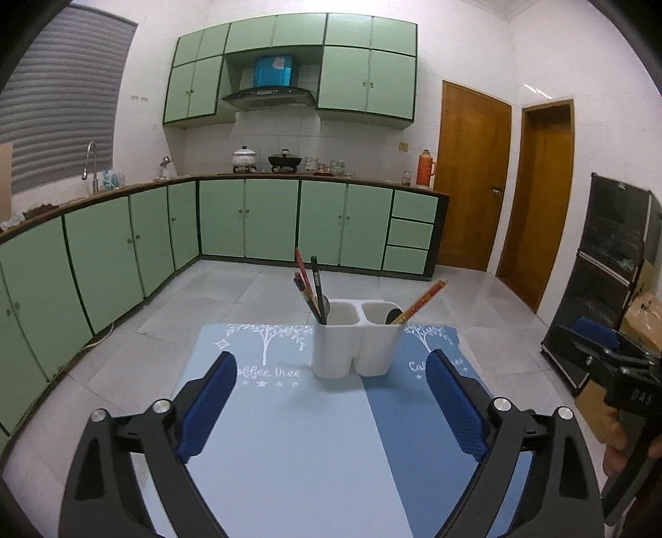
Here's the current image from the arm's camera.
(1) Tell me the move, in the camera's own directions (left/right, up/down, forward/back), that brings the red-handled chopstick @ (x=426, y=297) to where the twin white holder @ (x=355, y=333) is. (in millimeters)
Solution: Left by 100mm, down by 57mm, forward by 38mm.
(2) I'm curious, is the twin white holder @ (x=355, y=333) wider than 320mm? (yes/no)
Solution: No.
